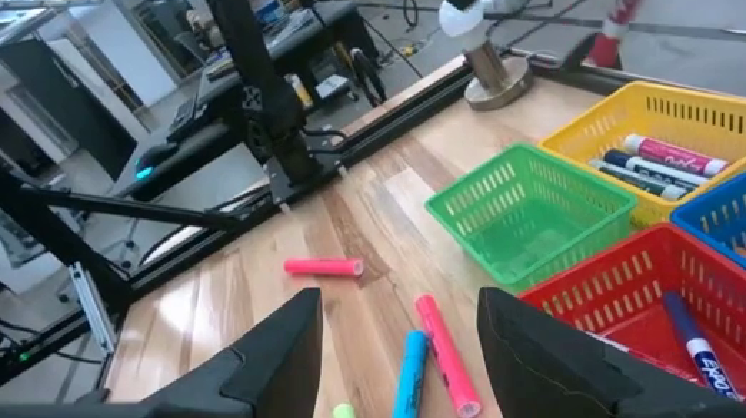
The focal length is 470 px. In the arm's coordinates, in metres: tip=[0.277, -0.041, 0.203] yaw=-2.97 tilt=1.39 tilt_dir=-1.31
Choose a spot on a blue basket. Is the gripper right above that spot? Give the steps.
Blue basket: at (736, 216)
Where the gripper would land: below the image
Offset right in the image ≈ 0.175 m
Offset up in the image ≈ 0.169 m
Image right, in the arm's axes = (cos(yaw), sin(yaw)) = (cos(-2.97), sin(-2.97)) = (-0.985, -0.171)
Image up, in the arm's axes = (-sin(yaw), cos(yaw)) = (0.171, -0.985)
Move = offset right × image right + offset up × image up = 0.175 × (-0.985, -0.171) + 0.169 × (0.171, -0.985) = (-0.143, -0.196) m
Goal = tip + move = (0.277, -0.041) + (-0.143, -0.196) = (0.134, -0.237) m
Length of the move = √((-0.143)² + (-0.196)²) = 0.243 m
Lined up (within 0.02 m)? 0.243 ≥ 0.02, so no
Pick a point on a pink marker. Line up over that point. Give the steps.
Pink marker: at (458, 383)
Where the gripper would land: below the image
Offset right in the image ≈ -0.031 m
Offset up in the image ≈ 0.133 m
Image right, in the arm's axes = (cos(yaw), sin(yaw)) = (cos(-2.97), sin(-2.97)) = (-0.985, -0.171)
Image up, in the arm's axes = (-sin(yaw), cos(yaw)) = (0.171, -0.985)
Move = offset right × image right + offset up × image up = -0.031 × (-0.985, -0.171) + 0.133 × (0.171, -0.985) = (0.053, -0.126) m
Goal = tip + move = (0.277, -0.041) + (0.053, -0.126) = (0.330, -0.167) m
Length of the move = √(0.053² + (-0.126)²) = 0.137 m
Lined up before the move (within 0.02 m)? 0.137 ≥ 0.02, so no
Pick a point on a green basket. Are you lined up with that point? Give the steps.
Green basket: at (530, 213)
Where the gripper would land: below the image
Offset right in the image ≈ 0.073 m
Offset up in the image ≈ 0.301 m
Image right, in the arm's axes = (cos(yaw), sin(yaw)) = (cos(-2.97), sin(-2.97)) = (-0.985, -0.171)
Image up, in the arm's axes = (-sin(yaw), cos(yaw)) = (0.171, -0.985)
Move = offset right × image right + offset up × image up = 0.073 × (-0.985, -0.171) + 0.301 × (0.171, -0.985) = (-0.020, -0.309) m
Goal = tip + move = (0.277, -0.041) + (-0.020, -0.309) = (0.257, -0.350) m
Length of the move = √((-0.020)² + (-0.309)²) = 0.310 m
Lined up (within 0.02 m)? 0.310 ≥ 0.02, so no
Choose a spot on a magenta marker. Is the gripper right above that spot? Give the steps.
Magenta marker: at (689, 161)
Where the gripper would land: below the image
Offset right in the image ≈ 0.196 m
Offset up in the image ≈ 0.256 m
Image right, in the arm's axes = (cos(yaw), sin(yaw)) = (cos(-2.97), sin(-2.97)) = (-0.985, -0.171)
Image up, in the arm's axes = (-sin(yaw), cos(yaw)) = (0.171, -0.985)
Move = offset right × image right + offset up × image up = 0.196 × (-0.985, -0.171) + 0.256 × (0.171, -0.985) = (-0.149, -0.286) m
Goal = tip + move = (0.277, -0.041) + (-0.149, -0.286) = (0.128, -0.327) m
Length of the move = √((-0.149)² + (-0.286)²) = 0.322 m
Lined up (within 0.02 m)? 0.322 ≥ 0.02, so no
